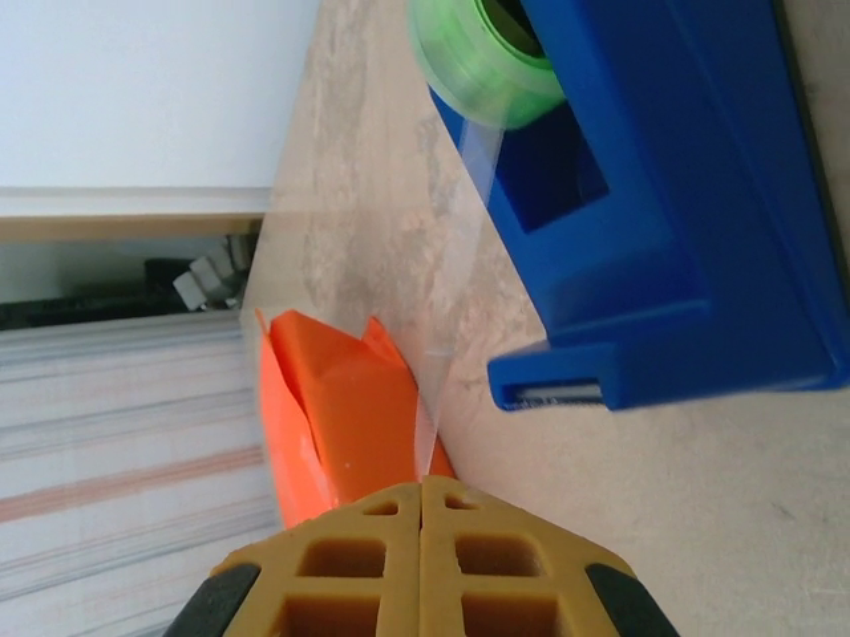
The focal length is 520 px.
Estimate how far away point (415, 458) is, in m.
0.283
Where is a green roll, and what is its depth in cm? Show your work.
Position in the image: (472, 53)
Endpoints: (430, 87), (522, 28)
Apparent size = √((522 - 430)² + (87 - 28)²) = 109 px
Actual size ≈ 2.3 cm
Depth = focal length · actual size / apparent size = 520 · 2.3 / 109 = 11.0 cm
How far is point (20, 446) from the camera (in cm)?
77.6
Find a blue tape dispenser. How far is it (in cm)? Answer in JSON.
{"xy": [664, 199], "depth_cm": 10.0}
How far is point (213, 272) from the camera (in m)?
2.939
